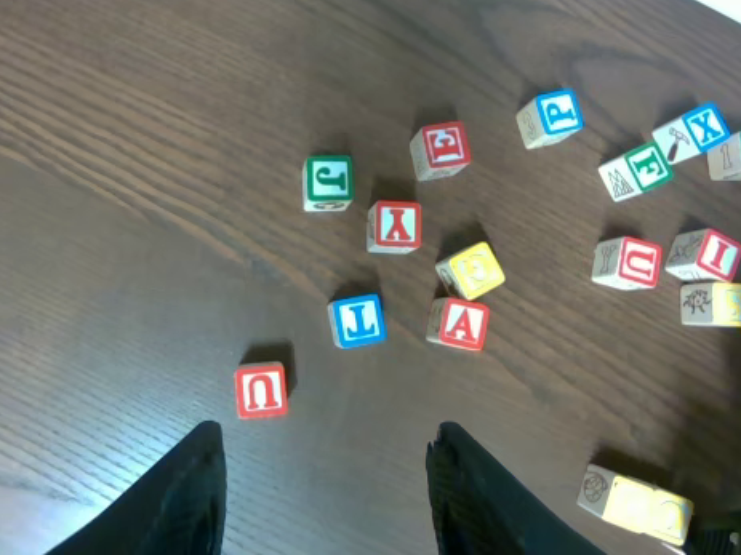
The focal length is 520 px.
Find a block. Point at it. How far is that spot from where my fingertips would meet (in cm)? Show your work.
Where the fingertips would meet: at (318, 451), depth ~ 9.5 cm
Block: at (396, 216), depth ~ 34.2 cm
Forward = object depth - fingertip depth = 34.2 - 9.5 = 24.7 cm
Right of the fingertips ~ 4.8 cm
Down from the fingertips ~ -6.7 cm
Total distance = sqrt(forward**2 + right**2 + down**2) = sqrt(24.7**2 + 4.8**2 + (-6.7)**2) = 26.0 cm
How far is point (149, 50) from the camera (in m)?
0.367
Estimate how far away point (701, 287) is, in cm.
37.3
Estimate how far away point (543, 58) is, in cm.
40.0
